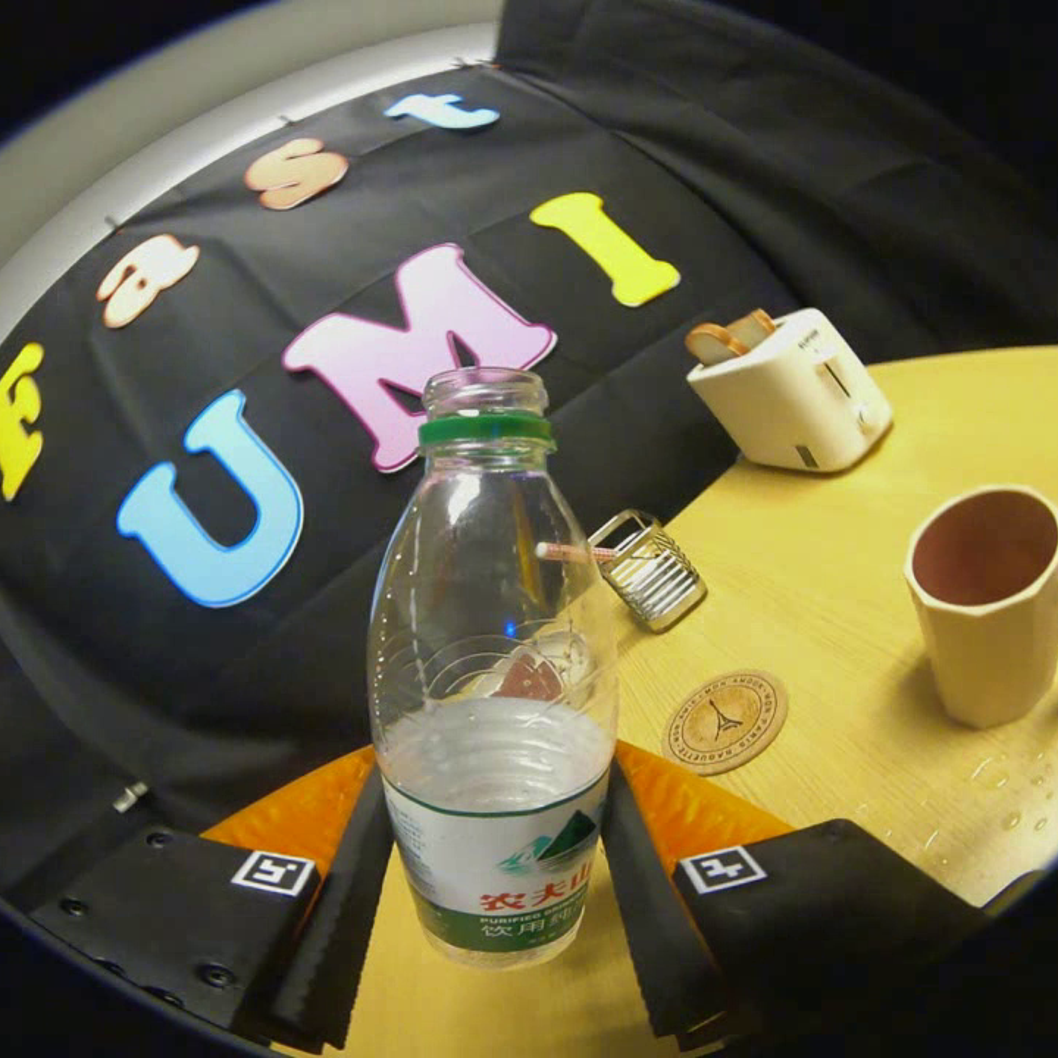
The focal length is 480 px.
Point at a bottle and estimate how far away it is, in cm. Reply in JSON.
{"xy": [495, 607], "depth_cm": 9.5}
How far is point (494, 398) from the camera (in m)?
0.101
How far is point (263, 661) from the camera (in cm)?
65.8
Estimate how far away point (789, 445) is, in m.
0.455
